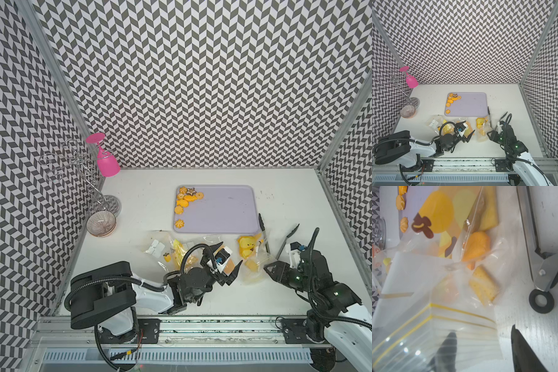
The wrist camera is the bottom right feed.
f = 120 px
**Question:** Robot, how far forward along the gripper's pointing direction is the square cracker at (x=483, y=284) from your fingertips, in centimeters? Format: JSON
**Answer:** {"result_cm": 6.8}

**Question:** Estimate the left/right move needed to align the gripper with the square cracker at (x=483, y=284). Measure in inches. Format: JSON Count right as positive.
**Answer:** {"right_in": 0.5}

